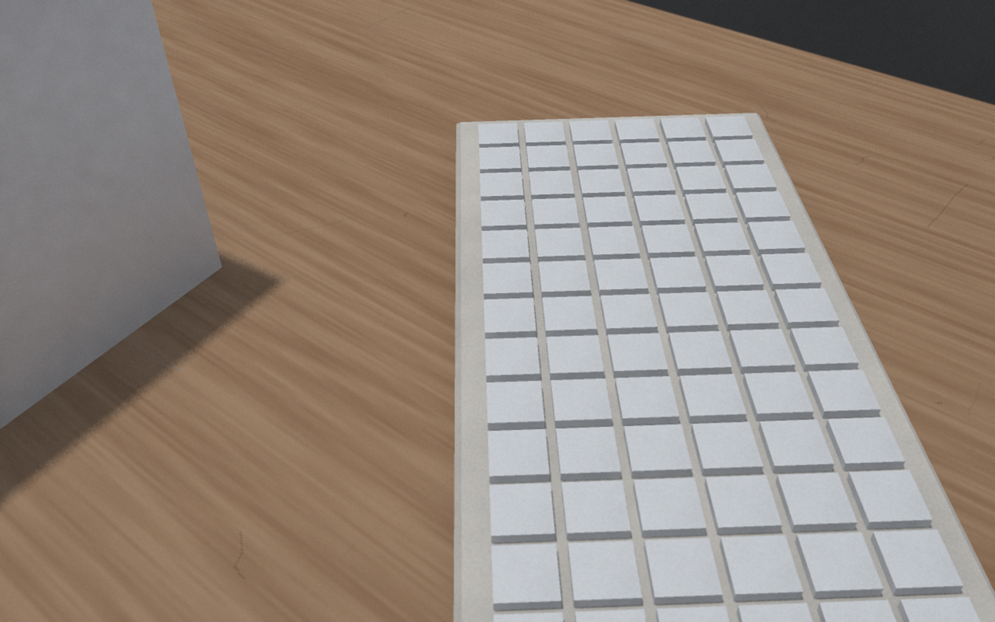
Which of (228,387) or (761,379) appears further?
(228,387)

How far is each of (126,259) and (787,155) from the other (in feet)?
0.876

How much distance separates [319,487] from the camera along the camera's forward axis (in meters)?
0.268

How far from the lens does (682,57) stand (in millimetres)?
472

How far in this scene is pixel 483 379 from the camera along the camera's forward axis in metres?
0.280

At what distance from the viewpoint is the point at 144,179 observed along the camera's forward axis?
11.90 inches

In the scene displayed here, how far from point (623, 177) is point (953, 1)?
2642mm

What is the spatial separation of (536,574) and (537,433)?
1.78 inches

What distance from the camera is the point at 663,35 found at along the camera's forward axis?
491mm

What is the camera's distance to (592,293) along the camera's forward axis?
31.0cm

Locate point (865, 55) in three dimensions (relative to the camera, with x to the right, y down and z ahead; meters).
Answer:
(0.917, -0.636, 2.331)

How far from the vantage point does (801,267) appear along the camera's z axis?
0.313m

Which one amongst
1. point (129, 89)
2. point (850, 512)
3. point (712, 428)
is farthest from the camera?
point (129, 89)

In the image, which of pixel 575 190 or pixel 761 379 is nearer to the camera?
pixel 761 379

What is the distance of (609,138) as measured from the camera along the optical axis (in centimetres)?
37.9

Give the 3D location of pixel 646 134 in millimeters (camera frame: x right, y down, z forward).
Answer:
(61, -72, 381)

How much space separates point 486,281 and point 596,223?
5.1 cm

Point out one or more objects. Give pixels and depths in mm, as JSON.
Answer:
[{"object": "keyboard", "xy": [675, 394], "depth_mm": 274}]
